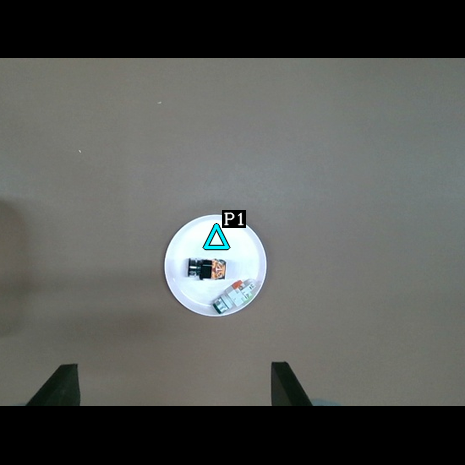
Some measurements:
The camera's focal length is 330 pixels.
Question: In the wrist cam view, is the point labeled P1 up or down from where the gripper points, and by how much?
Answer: up 3.4 centimeters

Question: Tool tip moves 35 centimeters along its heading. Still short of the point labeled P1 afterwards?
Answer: yes

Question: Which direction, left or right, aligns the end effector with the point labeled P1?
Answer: right

